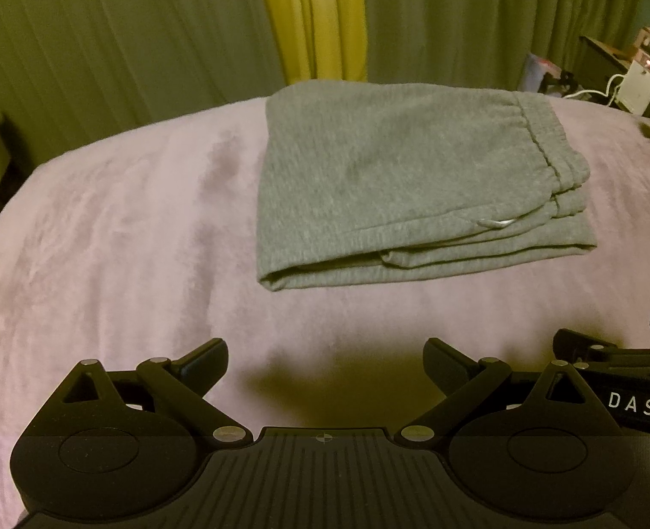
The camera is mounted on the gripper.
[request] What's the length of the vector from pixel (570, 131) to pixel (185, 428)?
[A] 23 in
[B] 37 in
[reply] A
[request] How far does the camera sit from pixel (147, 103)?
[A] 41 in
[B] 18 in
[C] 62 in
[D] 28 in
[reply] A
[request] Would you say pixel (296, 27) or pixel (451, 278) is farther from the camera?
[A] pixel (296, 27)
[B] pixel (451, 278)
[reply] A
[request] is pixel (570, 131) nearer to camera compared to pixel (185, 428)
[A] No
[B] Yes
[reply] A
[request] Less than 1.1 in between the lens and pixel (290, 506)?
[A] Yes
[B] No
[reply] B
